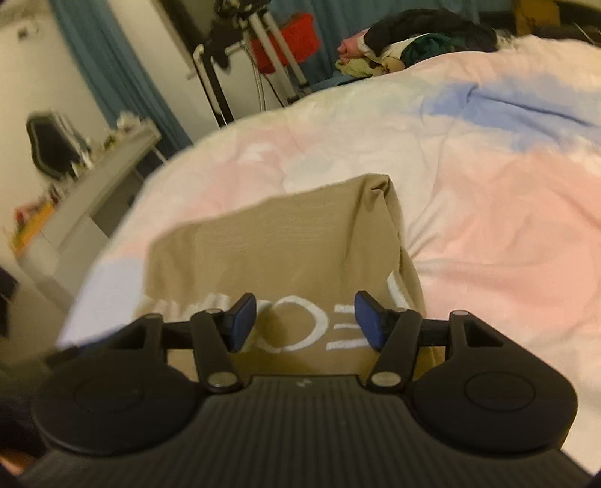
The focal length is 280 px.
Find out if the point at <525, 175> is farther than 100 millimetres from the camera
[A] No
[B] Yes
[B]
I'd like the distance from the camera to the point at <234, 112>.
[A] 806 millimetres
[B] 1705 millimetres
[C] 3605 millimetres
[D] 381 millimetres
[B]
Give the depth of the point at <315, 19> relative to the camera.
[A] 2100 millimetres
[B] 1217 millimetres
[B]
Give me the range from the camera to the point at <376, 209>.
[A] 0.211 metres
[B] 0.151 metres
[A]
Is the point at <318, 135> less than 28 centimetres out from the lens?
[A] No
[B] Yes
[A]
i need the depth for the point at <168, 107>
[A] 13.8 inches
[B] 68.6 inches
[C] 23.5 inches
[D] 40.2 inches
[B]
